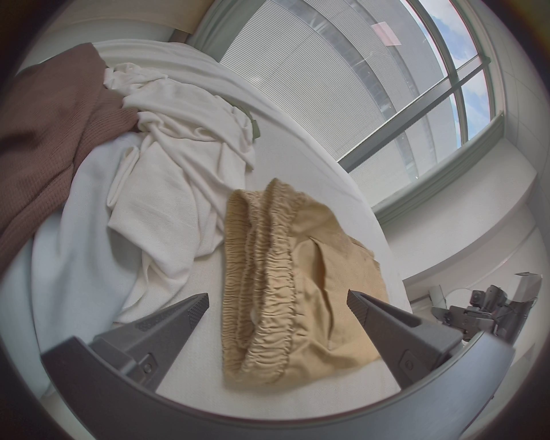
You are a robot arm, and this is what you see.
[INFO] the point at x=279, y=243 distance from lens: 10.5 centimetres
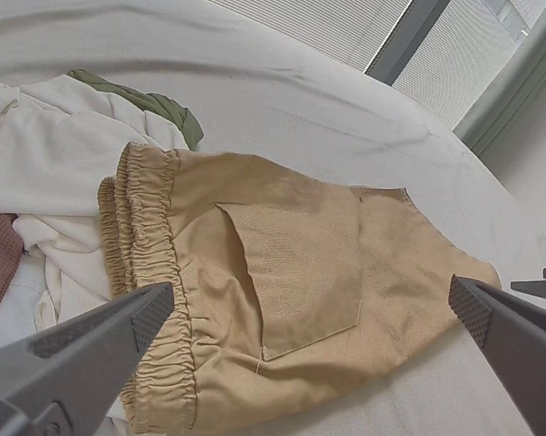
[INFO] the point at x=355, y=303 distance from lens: 27.1 centimetres
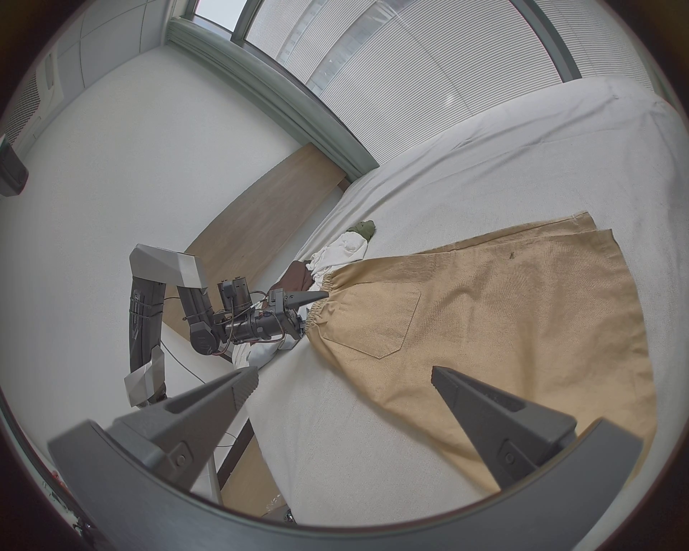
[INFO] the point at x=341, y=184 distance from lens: 137.2 centimetres
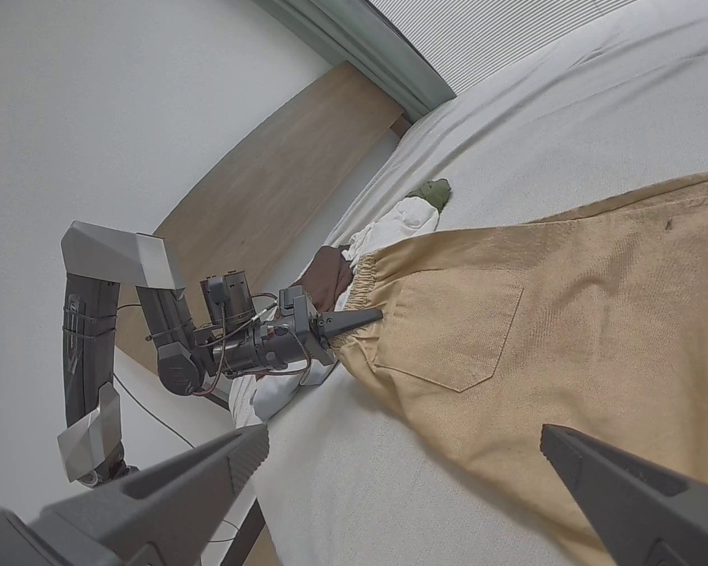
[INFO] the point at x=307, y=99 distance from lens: 112.9 centimetres
